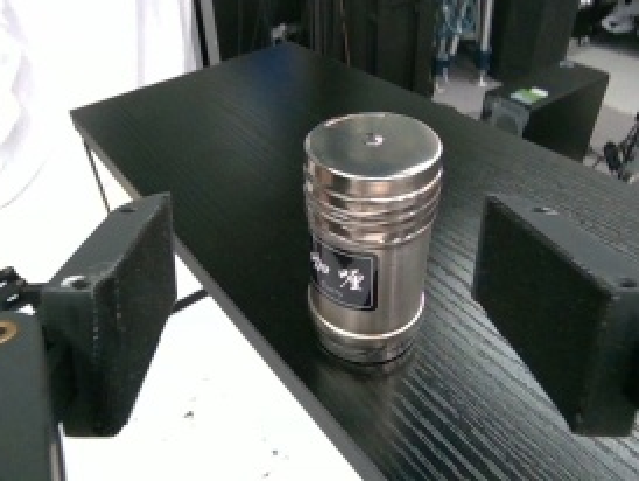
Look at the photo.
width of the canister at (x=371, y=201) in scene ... 3.5 centimetres.
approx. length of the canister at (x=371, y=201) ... 8.6 centimetres.
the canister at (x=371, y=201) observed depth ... 13.9 centimetres.
